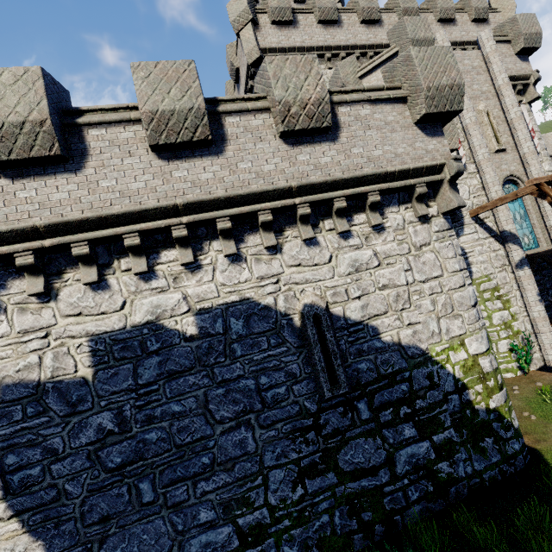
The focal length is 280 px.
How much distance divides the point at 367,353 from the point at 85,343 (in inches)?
253

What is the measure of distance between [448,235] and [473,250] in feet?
22.3

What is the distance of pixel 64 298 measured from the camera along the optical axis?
5.84 meters

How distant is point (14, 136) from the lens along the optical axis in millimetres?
5289

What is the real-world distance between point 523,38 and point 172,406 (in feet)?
76.4

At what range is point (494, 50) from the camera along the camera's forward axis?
47.9 feet

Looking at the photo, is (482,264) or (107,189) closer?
(107,189)

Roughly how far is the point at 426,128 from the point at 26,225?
33.0 feet

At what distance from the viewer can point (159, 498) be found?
562 centimetres

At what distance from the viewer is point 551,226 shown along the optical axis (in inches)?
541

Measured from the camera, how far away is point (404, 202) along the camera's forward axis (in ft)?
25.8

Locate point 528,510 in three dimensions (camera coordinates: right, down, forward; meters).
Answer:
(5.33, 4.95, 5.84)

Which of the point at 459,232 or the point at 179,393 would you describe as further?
the point at 459,232

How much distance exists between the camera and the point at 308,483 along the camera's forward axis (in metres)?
6.21

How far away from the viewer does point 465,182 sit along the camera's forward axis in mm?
13578

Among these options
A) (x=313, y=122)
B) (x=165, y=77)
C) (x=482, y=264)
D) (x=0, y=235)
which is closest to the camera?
(x=0, y=235)

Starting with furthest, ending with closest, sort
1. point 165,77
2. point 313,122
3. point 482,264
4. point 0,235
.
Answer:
point 482,264 > point 313,122 > point 165,77 > point 0,235

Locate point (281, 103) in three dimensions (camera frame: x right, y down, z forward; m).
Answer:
(0.13, -4.03, 6.46)

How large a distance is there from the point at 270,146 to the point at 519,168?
15.1m

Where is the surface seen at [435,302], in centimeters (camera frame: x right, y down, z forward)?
(439, 72, 757)

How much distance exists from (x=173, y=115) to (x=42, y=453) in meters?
7.30

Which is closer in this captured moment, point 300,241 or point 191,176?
point 191,176

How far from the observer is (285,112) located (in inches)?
257
